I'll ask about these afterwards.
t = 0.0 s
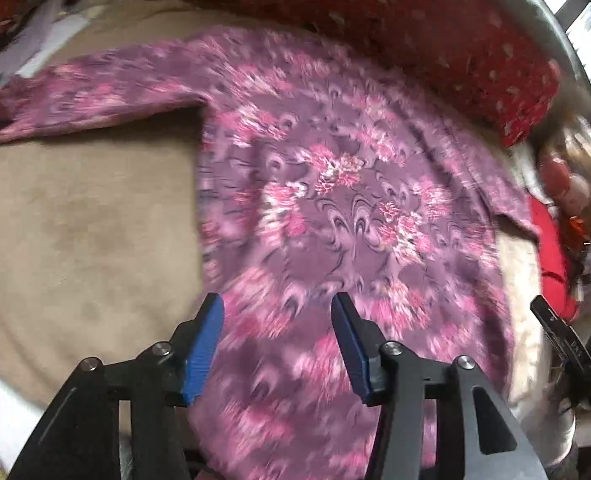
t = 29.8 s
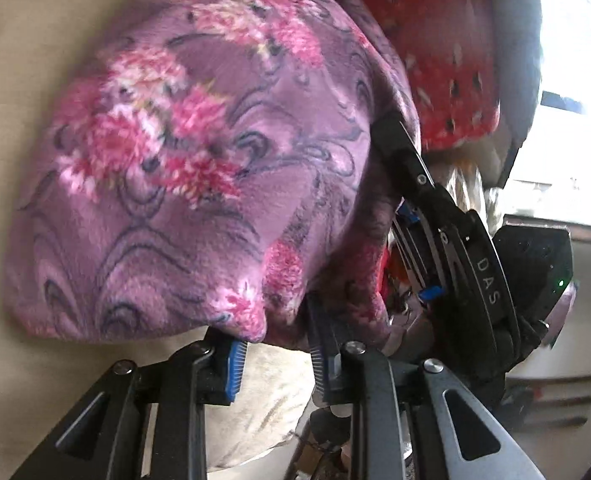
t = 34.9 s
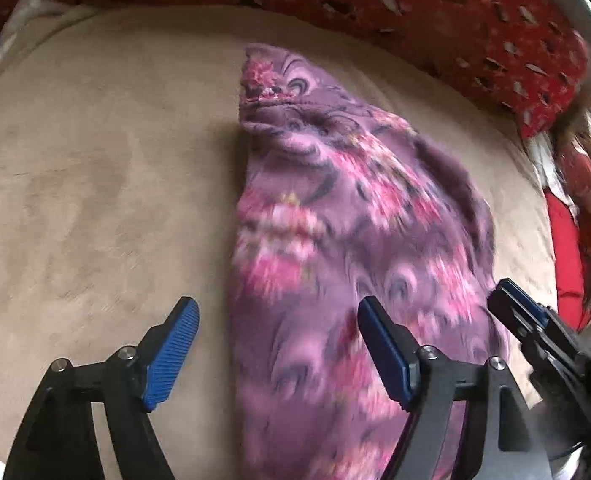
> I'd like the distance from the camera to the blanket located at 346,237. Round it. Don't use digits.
Twelve centimetres.
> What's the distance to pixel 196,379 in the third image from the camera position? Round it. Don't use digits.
Twelve centimetres.
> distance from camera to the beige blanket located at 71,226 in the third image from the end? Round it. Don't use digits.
Fifteen centimetres.
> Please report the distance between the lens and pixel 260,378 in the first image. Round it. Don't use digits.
Fifteen centimetres.
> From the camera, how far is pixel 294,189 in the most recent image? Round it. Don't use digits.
Twelve centimetres.
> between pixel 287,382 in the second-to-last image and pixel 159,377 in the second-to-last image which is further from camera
Pixel 287,382 in the second-to-last image.
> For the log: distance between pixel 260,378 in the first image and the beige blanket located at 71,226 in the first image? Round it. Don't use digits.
Nineteen centimetres.
